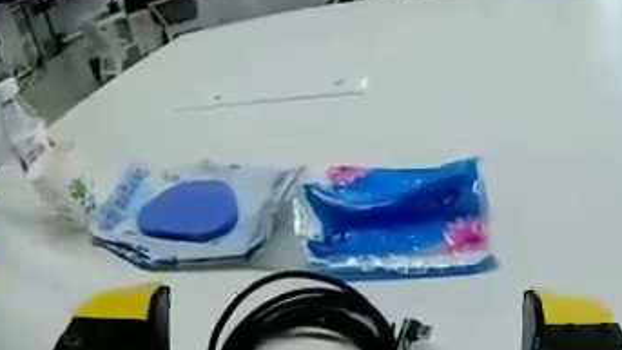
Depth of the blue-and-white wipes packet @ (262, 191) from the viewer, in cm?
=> The depth is 32.6 cm.
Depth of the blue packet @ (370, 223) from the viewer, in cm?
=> The depth is 26.5 cm.
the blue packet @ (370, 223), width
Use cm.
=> Something like 13.5 cm.
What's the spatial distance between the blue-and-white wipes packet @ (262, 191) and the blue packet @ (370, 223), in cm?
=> I get 11.0 cm.
